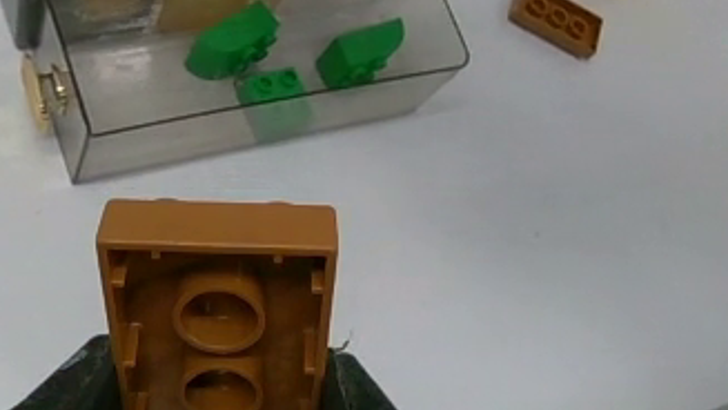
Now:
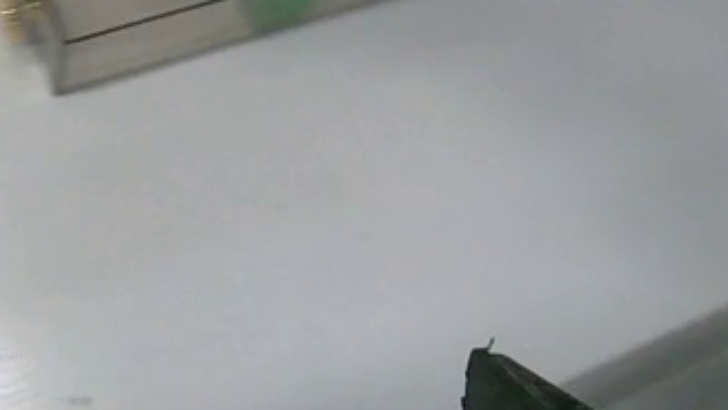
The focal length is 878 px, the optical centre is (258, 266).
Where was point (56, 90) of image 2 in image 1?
[74, 178]
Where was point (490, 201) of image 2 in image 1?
[468, 309]
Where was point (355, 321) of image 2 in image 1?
out of view
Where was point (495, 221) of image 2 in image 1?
[471, 328]
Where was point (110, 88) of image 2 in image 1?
[123, 181]
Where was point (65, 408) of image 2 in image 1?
out of view
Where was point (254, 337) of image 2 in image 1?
out of view
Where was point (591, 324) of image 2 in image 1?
out of view
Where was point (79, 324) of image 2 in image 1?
hidden
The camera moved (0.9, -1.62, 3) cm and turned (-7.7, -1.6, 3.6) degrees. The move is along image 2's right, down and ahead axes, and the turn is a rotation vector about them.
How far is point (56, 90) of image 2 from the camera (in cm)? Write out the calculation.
Same point in image 1: (74, 178)
Lens distortion: small
Corrected for the turn = (74, 178) rotated by (7.7, 1.6, -3.6) degrees = (87, 69)
Disparity in x = 87 - 56 = 31 px
Pixels from centre = 87 - 258 = -171 px
Depth = (focal length × move right - pixels from centre × move ahead) / disparity = (878 × 0.9 - (-171) × 3) / 31 = (790.2 - (-513)) / 31 = 1303.2 / 31 = 42.0 cm
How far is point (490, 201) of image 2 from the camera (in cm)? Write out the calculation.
Same point in image 1: (468, 309)
Lens distortion: small
Corrected for the turn = (468, 309) rotated by (7.7, 1.6, -3.6) degrees = (493, 177)
Disparity in y = 177 - 201 = -24 px
Pixels from centre = 177 - 266 = -89 px
Depth = (focal length × move down - pixels from centre × move ahead) / disparity = (878 × (-1.62) - (-89) × 3) / (-24) = (-1422.36 - (-267)) / (-24) = -1155.36 / (-24) = 48.1 cm
